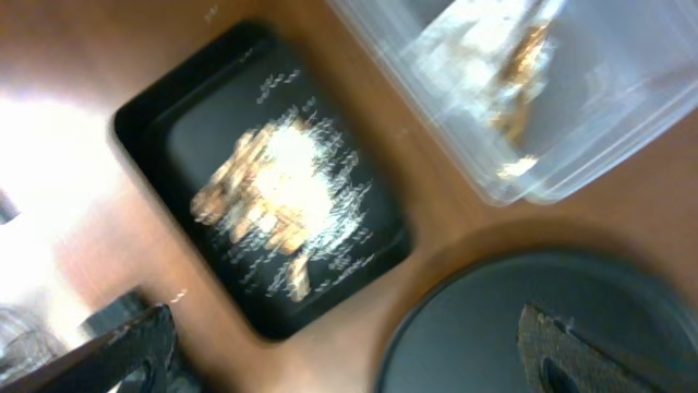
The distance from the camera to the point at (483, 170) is 365 millimetres.
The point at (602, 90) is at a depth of 365 millimetres.
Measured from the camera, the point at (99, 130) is 370 millimetres away.
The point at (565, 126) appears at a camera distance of 367 millimetres.
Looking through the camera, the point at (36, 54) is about 367 millimetres away.
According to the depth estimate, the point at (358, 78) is 370 millimetres from the camera.
